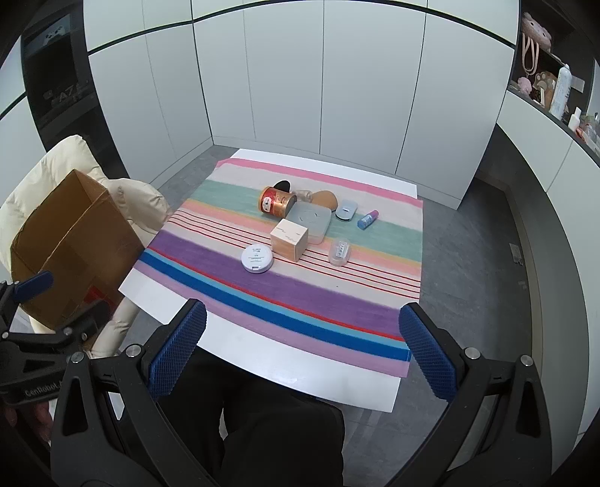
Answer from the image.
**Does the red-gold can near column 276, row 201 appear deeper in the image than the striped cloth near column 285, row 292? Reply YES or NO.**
YES

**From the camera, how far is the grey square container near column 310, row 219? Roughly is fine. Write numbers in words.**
Forty-four centimetres

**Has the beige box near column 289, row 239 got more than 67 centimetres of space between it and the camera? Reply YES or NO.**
NO

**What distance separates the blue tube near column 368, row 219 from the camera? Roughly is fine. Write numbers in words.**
Forty-five centimetres

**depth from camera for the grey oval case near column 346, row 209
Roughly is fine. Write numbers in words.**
Forty-eight centimetres

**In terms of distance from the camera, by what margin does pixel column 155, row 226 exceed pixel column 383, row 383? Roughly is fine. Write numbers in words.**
Twenty-three centimetres

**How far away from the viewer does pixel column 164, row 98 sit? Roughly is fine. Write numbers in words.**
One hundred six centimetres

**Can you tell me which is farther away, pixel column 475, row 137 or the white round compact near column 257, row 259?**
Pixel column 475, row 137

